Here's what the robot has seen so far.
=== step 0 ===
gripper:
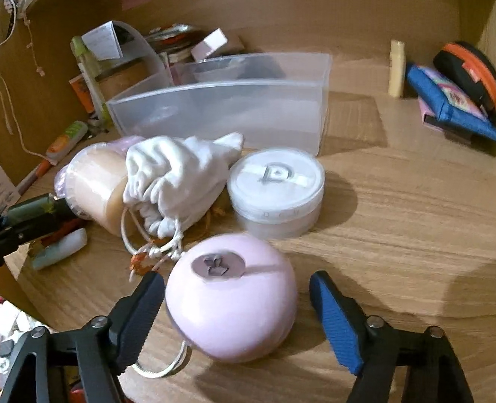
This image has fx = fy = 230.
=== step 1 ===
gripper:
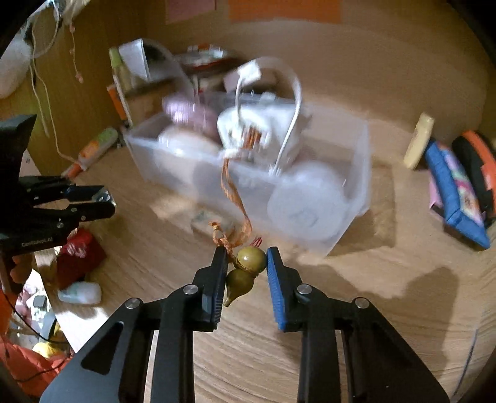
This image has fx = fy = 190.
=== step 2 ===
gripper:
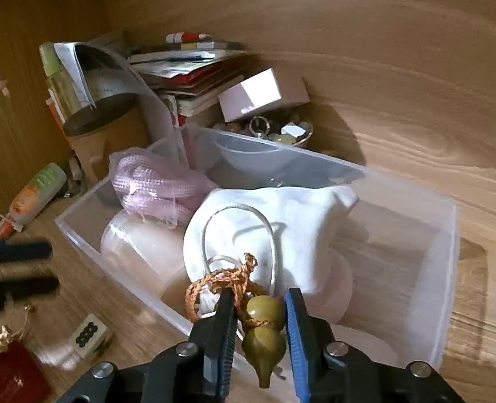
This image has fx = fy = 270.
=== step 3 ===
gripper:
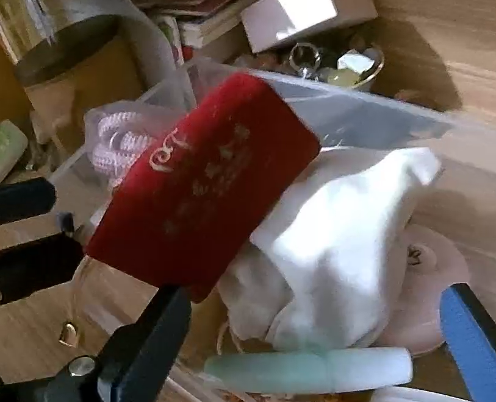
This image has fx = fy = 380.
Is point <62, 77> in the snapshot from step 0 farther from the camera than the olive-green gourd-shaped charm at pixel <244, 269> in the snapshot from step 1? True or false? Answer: True
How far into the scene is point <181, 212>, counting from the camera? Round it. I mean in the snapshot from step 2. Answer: 18cm
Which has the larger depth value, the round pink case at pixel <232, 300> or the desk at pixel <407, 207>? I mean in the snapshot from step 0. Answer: The desk
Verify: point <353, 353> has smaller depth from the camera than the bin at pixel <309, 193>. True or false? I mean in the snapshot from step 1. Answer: True
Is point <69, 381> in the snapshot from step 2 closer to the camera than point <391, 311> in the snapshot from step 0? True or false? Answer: False
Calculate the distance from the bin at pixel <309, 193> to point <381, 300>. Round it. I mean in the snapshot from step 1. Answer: 12cm
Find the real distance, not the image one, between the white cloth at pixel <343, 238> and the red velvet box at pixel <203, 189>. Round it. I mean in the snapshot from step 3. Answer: 5cm
